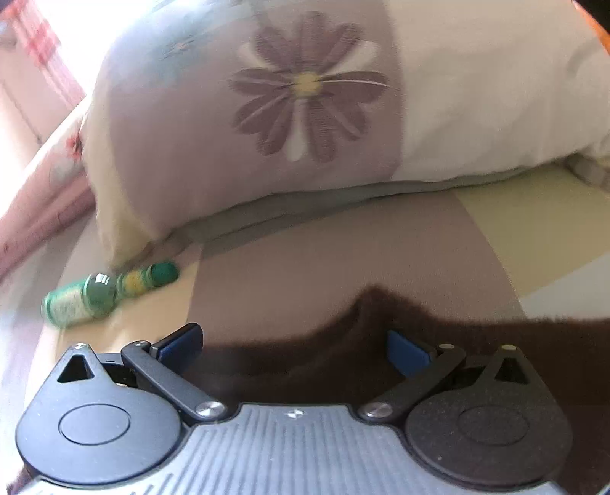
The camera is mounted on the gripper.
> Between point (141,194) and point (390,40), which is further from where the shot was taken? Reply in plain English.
Point (141,194) is the farther one.
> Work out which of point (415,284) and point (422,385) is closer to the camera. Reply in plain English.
That would be point (422,385).
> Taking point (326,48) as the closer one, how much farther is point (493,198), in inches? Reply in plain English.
I'd say 1.1 inches.
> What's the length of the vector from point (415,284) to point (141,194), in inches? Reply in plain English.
I'd say 8.7 inches.
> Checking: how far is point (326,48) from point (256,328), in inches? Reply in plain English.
Somewhere around 7.1 inches.
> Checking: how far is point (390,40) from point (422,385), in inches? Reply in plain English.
I get 7.2 inches.
